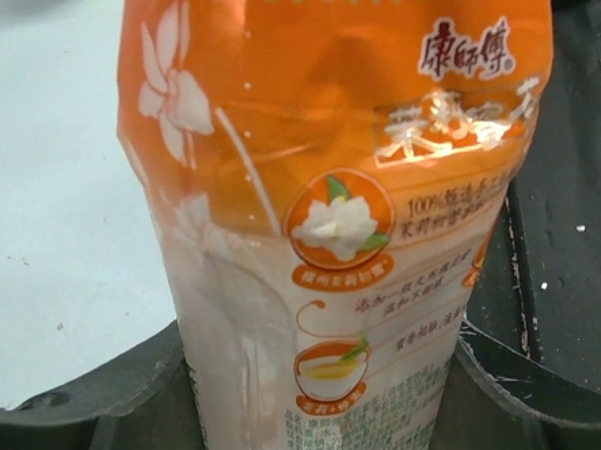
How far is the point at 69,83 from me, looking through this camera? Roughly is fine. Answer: Close to 42cm.
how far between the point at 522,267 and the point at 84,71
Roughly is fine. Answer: It comes to 35cm.
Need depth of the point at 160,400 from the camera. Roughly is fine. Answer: It's about 9cm away.
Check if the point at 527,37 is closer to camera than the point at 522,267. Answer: Yes
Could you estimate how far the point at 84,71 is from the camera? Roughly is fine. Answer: 42cm.
